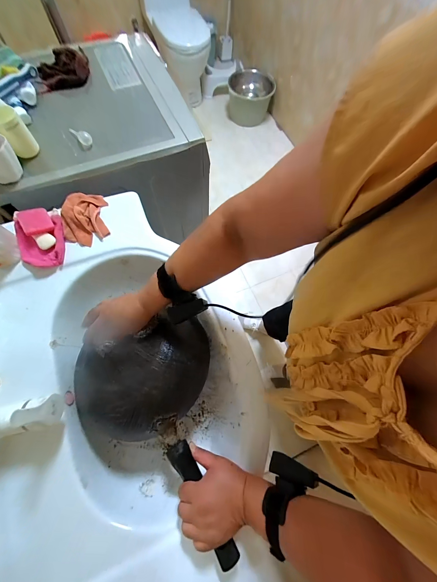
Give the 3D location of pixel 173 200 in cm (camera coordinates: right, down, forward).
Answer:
(-16.5, -33.0, 81.1)

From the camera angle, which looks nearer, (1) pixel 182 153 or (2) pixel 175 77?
(1) pixel 182 153

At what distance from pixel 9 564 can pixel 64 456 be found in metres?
0.14

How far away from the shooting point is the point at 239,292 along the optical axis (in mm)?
1300

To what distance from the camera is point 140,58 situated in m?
0.81

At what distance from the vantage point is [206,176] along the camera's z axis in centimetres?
77.4

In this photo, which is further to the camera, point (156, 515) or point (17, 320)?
point (17, 320)

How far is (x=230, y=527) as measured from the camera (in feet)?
1.09

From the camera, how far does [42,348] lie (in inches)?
18.84

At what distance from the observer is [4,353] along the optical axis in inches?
17.69

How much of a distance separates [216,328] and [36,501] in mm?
417

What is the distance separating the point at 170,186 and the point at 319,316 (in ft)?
2.34

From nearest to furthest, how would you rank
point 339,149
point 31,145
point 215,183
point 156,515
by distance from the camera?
point 339,149
point 156,515
point 31,145
point 215,183

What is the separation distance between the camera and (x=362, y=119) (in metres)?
0.14

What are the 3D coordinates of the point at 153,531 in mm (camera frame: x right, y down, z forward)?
(-107, 397, 369)

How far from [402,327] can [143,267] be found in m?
0.53

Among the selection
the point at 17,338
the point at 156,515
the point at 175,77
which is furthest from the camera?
the point at 175,77

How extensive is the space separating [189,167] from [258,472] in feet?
2.61

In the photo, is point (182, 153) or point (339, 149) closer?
point (339, 149)

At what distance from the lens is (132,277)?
58.4cm

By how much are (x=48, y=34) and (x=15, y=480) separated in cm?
278.0

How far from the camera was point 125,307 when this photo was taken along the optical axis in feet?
1.33

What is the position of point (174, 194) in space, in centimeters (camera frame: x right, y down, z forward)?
(-15.4, -34.2, 79.0)
